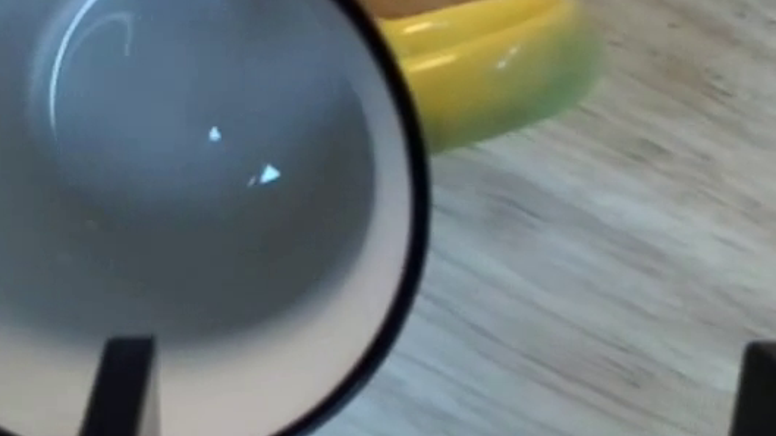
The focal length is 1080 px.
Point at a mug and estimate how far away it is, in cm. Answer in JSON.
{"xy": [137, 124], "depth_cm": 24.1}
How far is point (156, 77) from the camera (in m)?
0.237
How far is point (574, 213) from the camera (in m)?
0.246
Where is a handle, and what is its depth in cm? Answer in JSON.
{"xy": [496, 55], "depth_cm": 20.9}
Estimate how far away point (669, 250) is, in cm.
24.6
